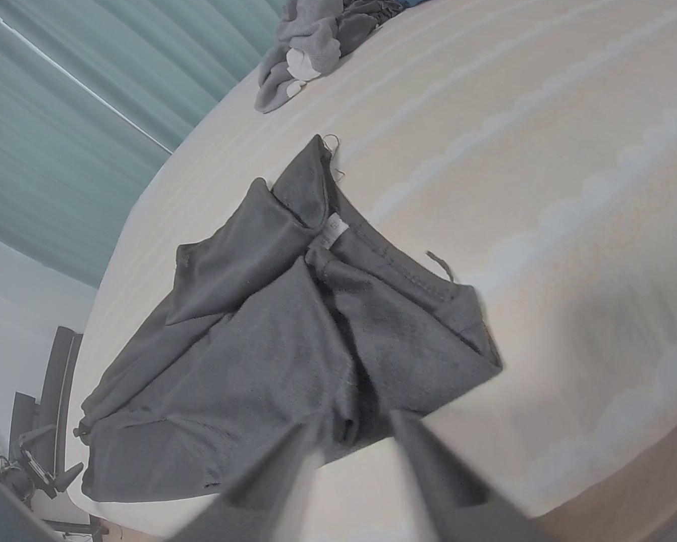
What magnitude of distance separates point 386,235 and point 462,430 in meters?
0.102

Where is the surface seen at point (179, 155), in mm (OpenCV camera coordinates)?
(-629, -455, 897)

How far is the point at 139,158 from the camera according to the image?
4.448 ft

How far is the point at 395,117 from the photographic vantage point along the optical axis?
0.620 feet

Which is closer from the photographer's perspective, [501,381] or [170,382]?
[501,381]

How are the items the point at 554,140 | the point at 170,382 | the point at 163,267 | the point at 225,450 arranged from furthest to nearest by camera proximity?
the point at 163,267 → the point at 170,382 → the point at 225,450 → the point at 554,140

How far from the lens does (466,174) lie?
0.130 meters

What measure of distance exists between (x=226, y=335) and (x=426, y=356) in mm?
131

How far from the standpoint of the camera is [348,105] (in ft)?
0.800

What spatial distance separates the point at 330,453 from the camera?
0.104m

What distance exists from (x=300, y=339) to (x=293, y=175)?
12.9 centimetres

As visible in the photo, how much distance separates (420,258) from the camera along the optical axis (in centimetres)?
12.5

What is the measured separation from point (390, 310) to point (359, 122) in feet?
0.592

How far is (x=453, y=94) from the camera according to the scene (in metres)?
0.164

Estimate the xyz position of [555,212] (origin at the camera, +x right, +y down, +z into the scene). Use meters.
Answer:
(0.096, -0.027, 0.094)

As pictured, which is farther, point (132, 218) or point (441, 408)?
point (132, 218)

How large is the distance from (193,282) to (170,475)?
0.171 m

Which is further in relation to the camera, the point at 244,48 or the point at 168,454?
the point at 244,48

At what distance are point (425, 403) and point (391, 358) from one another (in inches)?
0.90

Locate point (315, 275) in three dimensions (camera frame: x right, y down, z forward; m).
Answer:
(-0.013, 0.003, 0.144)

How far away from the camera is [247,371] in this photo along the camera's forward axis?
0.475 ft

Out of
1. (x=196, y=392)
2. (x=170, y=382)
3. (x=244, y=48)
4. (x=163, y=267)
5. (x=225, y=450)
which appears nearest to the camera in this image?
(x=225, y=450)

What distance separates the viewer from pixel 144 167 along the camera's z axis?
1411 millimetres
